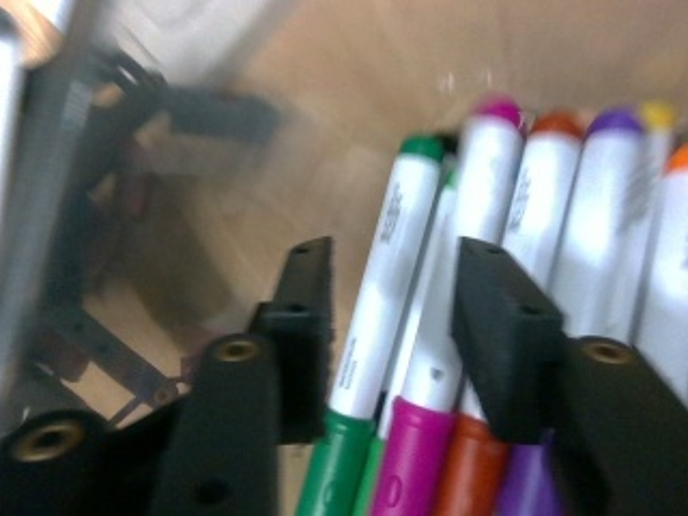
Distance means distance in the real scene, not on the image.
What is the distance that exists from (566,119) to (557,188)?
27mm

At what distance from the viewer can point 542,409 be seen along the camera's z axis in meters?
0.07

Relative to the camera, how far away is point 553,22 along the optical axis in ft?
0.55

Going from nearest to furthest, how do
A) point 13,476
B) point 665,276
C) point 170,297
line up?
point 13,476 < point 665,276 < point 170,297

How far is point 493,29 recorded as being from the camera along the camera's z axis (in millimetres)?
175

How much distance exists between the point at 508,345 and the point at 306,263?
4.2 cm

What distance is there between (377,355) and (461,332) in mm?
46

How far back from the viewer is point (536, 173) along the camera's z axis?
14.6 centimetres

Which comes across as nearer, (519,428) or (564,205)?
(519,428)

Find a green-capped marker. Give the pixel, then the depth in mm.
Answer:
(381, 291), 142 mm

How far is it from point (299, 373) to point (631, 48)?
15.9 centimetres

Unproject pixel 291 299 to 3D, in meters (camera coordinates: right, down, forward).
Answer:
(-0.009, 0.007, 0.082)

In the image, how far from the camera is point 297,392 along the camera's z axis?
0.263ft

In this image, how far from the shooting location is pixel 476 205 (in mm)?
146

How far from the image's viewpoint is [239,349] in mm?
73

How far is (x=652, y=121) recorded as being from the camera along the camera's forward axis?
0.14 metres

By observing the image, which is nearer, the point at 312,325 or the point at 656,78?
the point at 312,325

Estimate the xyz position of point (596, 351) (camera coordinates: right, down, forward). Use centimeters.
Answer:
(3.9, 1.5, 7.2)
